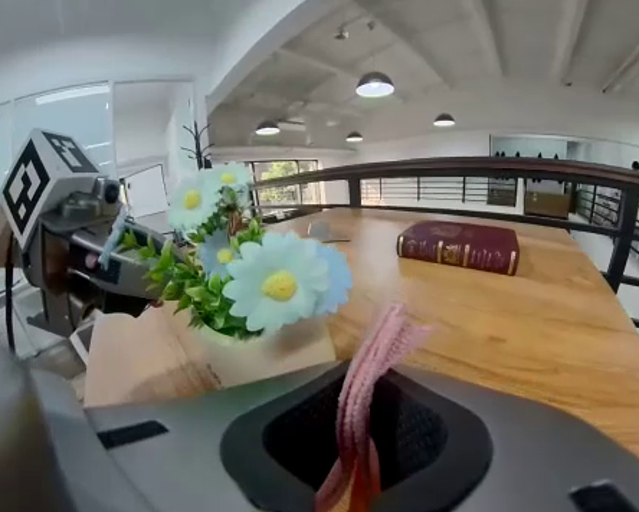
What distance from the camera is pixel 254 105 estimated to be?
14.724ft

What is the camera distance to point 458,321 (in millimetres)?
208

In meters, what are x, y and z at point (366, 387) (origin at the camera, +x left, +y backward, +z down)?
(-0.018, -0.081, 0.055)

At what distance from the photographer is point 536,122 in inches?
116.34

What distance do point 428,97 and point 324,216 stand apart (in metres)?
5.657

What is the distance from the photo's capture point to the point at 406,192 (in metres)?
5.773

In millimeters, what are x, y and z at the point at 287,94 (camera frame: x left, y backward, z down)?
(871, -4377, -3651)

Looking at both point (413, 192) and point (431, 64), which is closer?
point (431, 64)

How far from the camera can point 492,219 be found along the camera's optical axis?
0.634 meters

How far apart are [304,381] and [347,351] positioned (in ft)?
0.436

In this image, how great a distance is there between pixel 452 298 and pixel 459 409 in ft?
0.785

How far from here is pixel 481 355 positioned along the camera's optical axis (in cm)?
15.6

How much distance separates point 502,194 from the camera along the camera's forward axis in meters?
4.014

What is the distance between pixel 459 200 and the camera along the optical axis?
4831 millimetres

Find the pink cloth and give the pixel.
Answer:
(369, 370)

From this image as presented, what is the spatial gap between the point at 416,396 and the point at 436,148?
6.241m

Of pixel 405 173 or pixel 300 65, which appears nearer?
pixel 405 173

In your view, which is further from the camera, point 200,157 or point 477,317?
point 200,157
